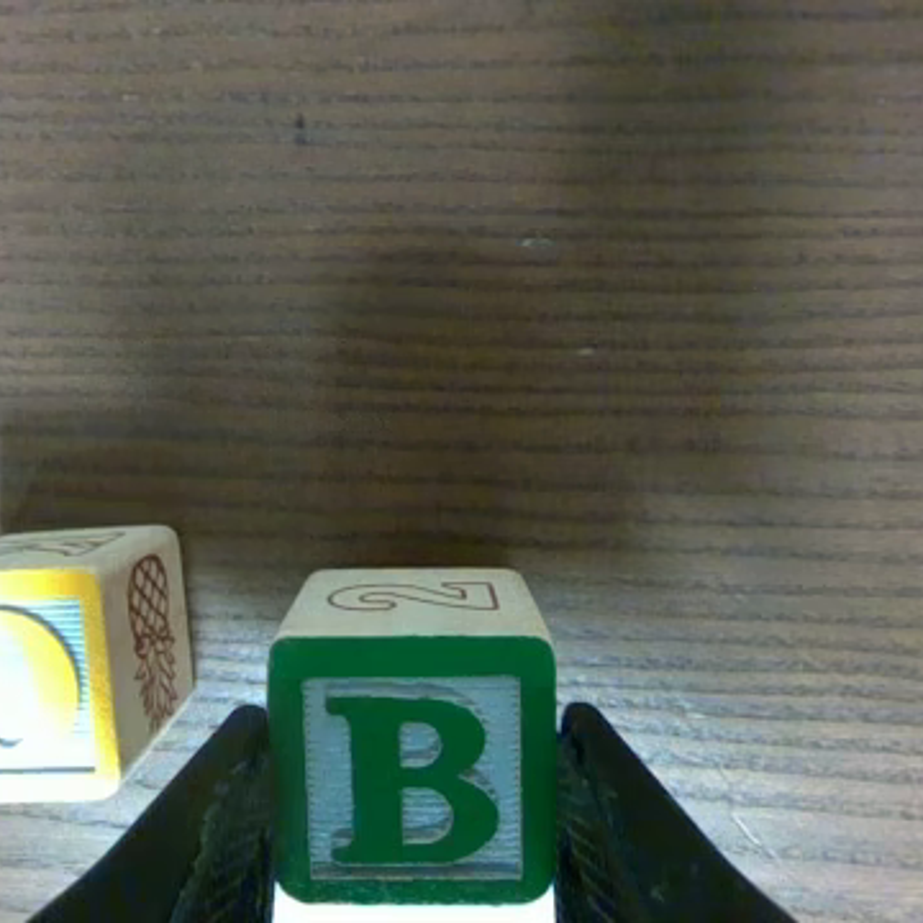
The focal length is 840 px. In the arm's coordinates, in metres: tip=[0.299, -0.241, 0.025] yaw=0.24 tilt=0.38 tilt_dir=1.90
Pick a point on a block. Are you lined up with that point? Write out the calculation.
Block: pixel (411, 675)
Where the gripper would land: (391, 756)
Offset right in the picture: about 0.002 m
Offset up in the picture: about 0.014 m
Picture right, in the arm's axes = (cos(yaw), sin(yaw)) = (cos(0.24), sin(0.24)) = (0.971, 0.238)
Picture up, in the arm's axes = (-sin(yaw), cos(yaw)) = (-0.238, 0.971)
Move = offset right * picture right + offset up * picture up = 0.002 * (0.971, 0.238) + 0.014 * (-0.238, 0.971) = (-0.001, 0.014) m
Target = tip + move = (0.299, -0.241) + (-0.001, 0.014) = (0.298, -0.227) m
Length of the move = sqrt((-0.001)^2 + 0.014^2) = 0.014 m
Lined up (within 0.02 m)? 0.014 < 0.02, so yes
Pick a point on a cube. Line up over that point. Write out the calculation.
Cube: pixel (37, 649)
Where the gripper would land: (391, 756)
Offset right in the picture: about -0.044 m
Offset up in the picture: about 0.010 m
Picture right, in the arm's axes = (cos(yaw), sin(yaw)) = (cos(0.24), sin(0.24)) = (0.971, 0.238)
Picture up, in the arm's axes = (-sin(yaw), cos(yaw)) = (-0.238, 0.971)
Move = offset right * picture right + offset up * picture up = -0.044 * (0.971, 0.238) + 0.010 * (-0.238, 0.971) = (-0.045, -0.001) m
Target = tip + move = (0.299, -0.241) + (-0.045, -0.001) = (0.254, -0.242) m
Length of the move = sqrt((-0.045)^2 + (-0.001)^2) = 0.045 m
Lined up to begin with (within 0.02 m)? 0.045 >= 0.02, so no
